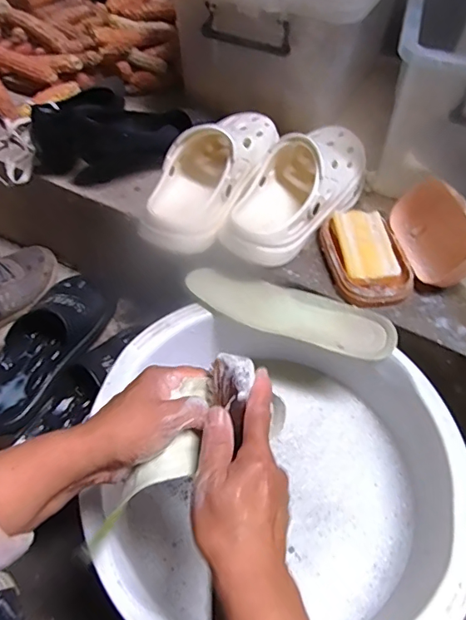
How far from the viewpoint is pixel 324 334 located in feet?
1.86

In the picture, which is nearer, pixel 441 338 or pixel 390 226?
pixel 441 338

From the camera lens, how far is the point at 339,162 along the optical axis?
0.65m

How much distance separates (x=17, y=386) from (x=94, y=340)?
0.13 meters

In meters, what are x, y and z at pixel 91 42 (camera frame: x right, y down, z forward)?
(-0.243, -0.458, 0.830)

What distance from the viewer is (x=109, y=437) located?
1.140 ft

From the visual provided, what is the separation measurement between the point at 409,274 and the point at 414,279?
11mm

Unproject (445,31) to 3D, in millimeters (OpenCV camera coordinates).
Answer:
(366, -480, 835)

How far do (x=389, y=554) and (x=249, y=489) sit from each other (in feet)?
0.88

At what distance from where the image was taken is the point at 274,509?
1.129 feet

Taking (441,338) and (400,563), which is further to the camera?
(441,338)

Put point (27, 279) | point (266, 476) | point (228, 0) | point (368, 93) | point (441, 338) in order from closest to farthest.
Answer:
point (266, 476)
point (441, 338)
point (228, 0)
point (27, 279)
point (368, 93)

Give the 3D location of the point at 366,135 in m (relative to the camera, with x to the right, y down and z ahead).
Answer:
(0.224, -0.294, 0.813)

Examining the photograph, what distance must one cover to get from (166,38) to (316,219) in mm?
452

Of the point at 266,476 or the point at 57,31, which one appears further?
the point at 57,31

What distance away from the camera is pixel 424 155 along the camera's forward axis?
0.67m

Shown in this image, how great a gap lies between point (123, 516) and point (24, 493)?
8.55 inches

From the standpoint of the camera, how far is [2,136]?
0.74 meters

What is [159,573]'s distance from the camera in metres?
0.49

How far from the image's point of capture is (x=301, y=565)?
1.666 ft

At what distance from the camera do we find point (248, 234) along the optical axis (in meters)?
0.59

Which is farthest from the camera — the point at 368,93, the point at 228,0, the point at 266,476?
the point at 368,93

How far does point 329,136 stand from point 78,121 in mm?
344
